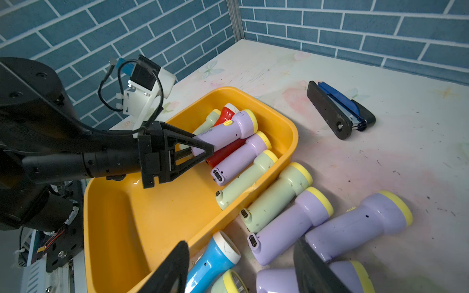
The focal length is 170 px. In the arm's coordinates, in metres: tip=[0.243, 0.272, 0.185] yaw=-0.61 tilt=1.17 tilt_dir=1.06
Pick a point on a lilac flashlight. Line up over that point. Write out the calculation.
Lilac flashlight: at (228, 129)
Going straight down, the gripper lands at: (264, 275)
Gap right in the image ≈ -0.039 m
Gap up in the image ≈ 0.200 m
Image right, in the arm's axes = (cos(yaw), sin(yaw)) = (cos(-0.61), sin(-0.61)) = (0.820, -0.573)
Image up, in the arm's axes = (-sin(yaw), cos(yaw)) = (0.573, 0.820)
Move = gap right · image right + gap up · image up = -0.039 · (0.820, -0.573) + 0.200 · (0.573, 0.820) = (0.083, 0.186) m
Goal = tip + move = (0.243, 0.272) + (0.083, 0.186) = (0.326, 0.458) m
Length of the move = √(0.083² + 0.186²) = 0.204 m
Lined up already (within 0.02 m)? 0.204 ≥ 0.02, so no
